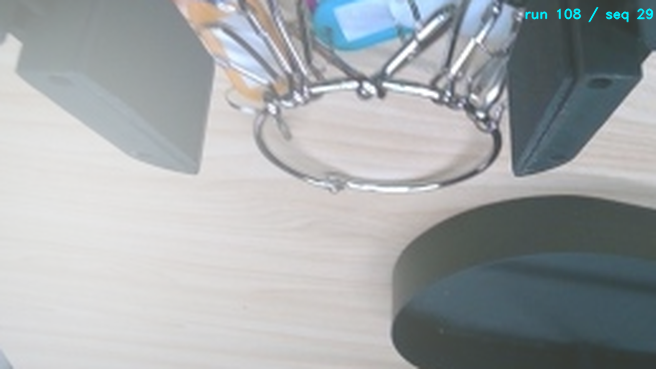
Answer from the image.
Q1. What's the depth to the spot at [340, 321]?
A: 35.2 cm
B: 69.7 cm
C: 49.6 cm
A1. A

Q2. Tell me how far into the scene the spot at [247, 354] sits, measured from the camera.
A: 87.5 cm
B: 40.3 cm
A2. B

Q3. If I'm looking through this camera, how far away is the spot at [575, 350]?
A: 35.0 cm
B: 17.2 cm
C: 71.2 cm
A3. A

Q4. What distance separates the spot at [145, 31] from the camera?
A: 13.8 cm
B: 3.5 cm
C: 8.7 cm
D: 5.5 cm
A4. C

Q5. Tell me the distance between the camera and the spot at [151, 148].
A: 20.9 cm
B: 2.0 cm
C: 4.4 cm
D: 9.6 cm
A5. D

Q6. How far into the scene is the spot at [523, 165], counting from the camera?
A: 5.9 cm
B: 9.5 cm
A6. B

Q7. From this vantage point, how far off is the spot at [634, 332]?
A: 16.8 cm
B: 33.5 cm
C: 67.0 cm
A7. B

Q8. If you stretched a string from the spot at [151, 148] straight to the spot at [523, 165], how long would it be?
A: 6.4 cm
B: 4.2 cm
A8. A

